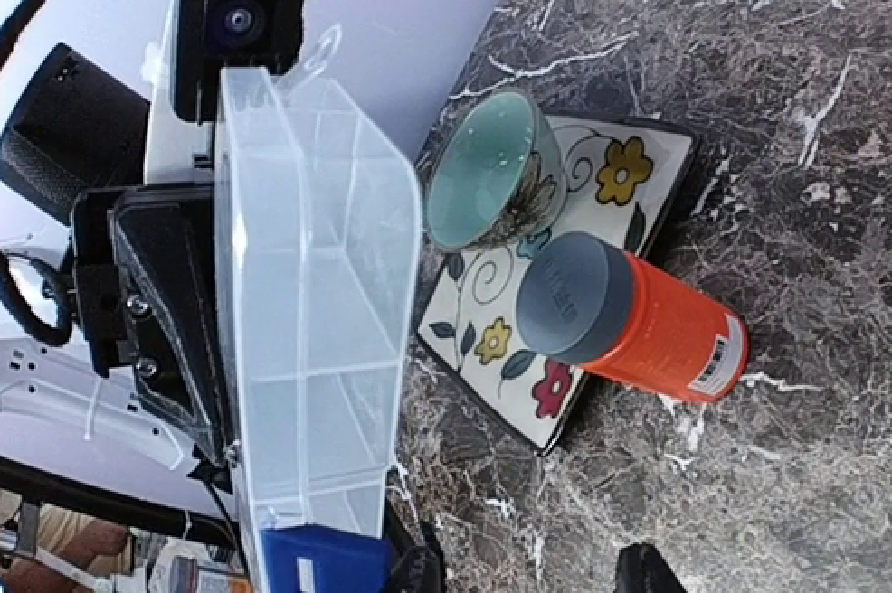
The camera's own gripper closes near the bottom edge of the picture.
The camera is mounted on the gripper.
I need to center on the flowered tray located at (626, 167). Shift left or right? right
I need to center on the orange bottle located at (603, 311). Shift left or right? right
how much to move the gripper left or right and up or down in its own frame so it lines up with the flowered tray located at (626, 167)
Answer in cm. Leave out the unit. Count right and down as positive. 6.1, 2.8
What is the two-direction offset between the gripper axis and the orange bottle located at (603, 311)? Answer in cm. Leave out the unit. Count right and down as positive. 2.6, 2.6
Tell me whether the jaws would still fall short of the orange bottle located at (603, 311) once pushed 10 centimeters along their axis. yes
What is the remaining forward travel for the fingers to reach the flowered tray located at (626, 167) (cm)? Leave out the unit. 31.3
